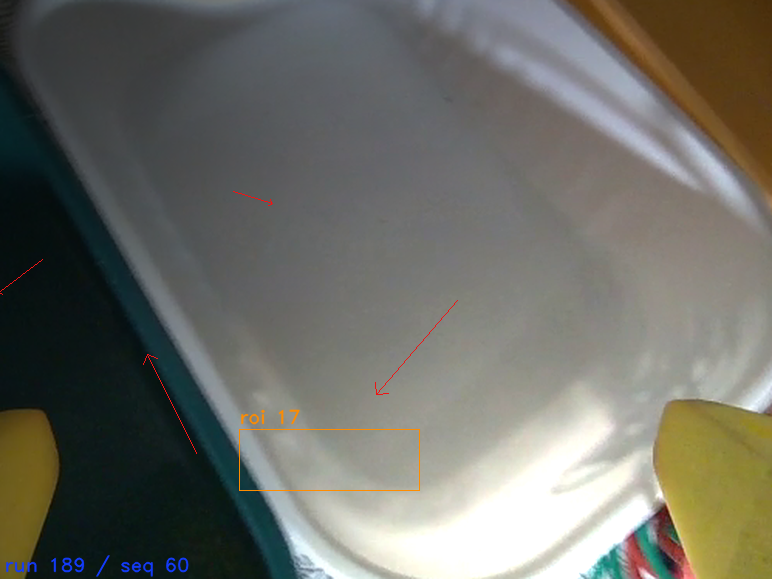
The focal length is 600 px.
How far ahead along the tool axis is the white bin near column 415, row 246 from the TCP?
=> 137 mm
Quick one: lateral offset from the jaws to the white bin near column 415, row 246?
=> right 26 mm
